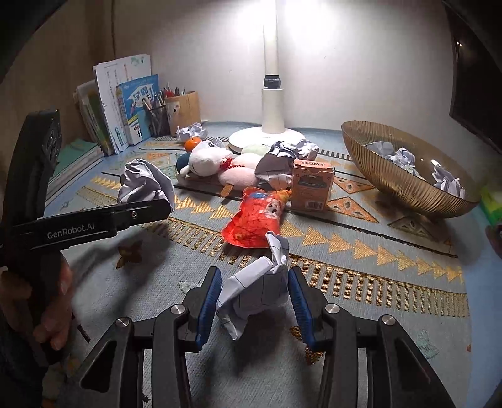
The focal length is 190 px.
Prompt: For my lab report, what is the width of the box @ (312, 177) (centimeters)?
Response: About 4.1 cm across.

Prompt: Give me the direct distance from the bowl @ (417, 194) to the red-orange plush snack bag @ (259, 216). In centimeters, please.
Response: Roughly 17.8 cm in a straight line.

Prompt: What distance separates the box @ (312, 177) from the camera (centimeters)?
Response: Roughly 18.6 cm.

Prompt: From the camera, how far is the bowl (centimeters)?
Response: About 15.3 cm from the camera.

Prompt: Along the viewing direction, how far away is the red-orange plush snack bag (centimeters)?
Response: Close to 17.9 cm.

